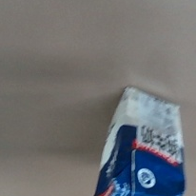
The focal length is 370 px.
Operator: What distance is the spot at pixel (x=67, y=185) from the camera at?
A: 22.1 inches B: 35.8 inches
Robot: A
Operator: is the spot at pixel (x=44, y=20) more distant from the lens than the milk near (x=139, y=170)
A: Yes B: No
Robot: A
Operator: Please report the distance between the lens and the spot at pixel (x=121, y=27).
A: 38.4 inches B: 8.5 inches C: 18.1 inches
Robot: C
Operator: Judging from the image, how far is the spot at pixel (x=121, y=27) from the milk near (x=139, y=170)?
A: 18.1 inches B: 12.0 inches C: 8.0 inches D: 5.3 inches
Robot: C
Operator: The spot at pixel (x=44, y=20) from the spot at pixel (x=48, y=115), distance?
A: 2.7 inches B: 1.4 inches C: 5.2 inches D: 0.7 inches
Robot: C
Operator: i need the depth for the spot at pixel (x=18, y=132)
A: 21.0 inches B: 6.3 inches C: 14.1 inches D: 9.4 inches
Robot: A
